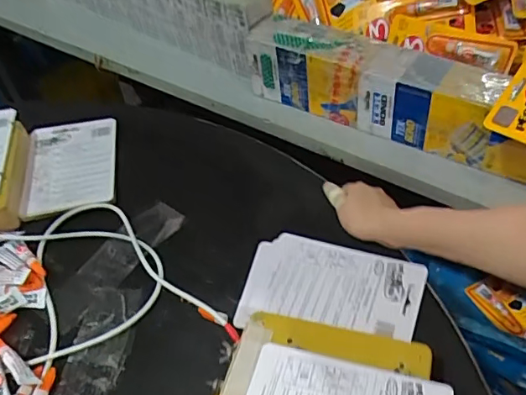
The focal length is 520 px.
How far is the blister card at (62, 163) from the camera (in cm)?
66.8
